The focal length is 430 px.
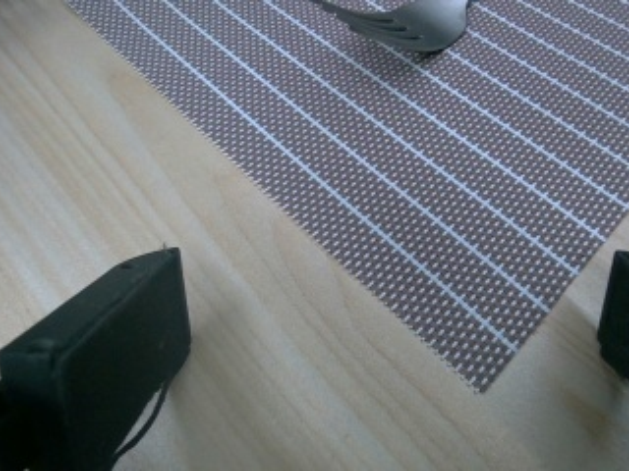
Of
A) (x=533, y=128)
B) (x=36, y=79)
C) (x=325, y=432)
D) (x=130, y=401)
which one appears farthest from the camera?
(x=36, y=79)

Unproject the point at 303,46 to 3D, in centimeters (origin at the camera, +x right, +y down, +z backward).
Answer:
(-0.3, -6.2, -14.0)

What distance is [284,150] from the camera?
0.122 meters

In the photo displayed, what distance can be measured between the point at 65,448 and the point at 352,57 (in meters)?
0.124

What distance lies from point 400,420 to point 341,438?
0.042 ft

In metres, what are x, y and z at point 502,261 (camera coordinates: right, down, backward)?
(0.046, 0.007, -0.101)

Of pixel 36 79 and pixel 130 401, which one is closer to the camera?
pixel 130 401

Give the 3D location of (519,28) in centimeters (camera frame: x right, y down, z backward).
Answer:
(6.9, -7.0, -13.7)

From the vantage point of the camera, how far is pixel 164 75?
0.456 feet

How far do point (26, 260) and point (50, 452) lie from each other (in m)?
0.073

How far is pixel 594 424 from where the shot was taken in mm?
84

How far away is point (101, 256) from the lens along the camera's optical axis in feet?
0.368

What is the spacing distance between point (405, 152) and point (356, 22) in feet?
0.155

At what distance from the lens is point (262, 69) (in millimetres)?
137

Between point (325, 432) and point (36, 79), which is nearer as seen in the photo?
point (325, 432)

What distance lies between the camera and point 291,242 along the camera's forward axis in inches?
4.29

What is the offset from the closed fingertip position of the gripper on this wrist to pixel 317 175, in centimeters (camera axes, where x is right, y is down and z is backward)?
(-1.8, -2.3, -0.6)

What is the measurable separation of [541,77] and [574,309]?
0.074m

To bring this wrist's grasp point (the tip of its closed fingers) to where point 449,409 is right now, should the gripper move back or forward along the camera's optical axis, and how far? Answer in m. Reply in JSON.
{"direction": "back", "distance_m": 0.023}

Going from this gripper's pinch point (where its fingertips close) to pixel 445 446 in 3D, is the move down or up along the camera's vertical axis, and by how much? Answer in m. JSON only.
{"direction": "down", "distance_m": 0.037}

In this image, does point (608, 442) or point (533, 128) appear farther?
point (533, 128)

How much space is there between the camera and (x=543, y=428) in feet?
0.277

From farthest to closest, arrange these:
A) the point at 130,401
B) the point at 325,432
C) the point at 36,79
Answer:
1. the point at 36,79
2. the point at 325,432
3. the point at 130,401

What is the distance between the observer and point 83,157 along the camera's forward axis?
4.98 inches

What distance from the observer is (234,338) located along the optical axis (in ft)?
0.327

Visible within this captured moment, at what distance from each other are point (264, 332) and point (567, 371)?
0.068 metres

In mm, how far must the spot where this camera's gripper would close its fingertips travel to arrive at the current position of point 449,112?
49
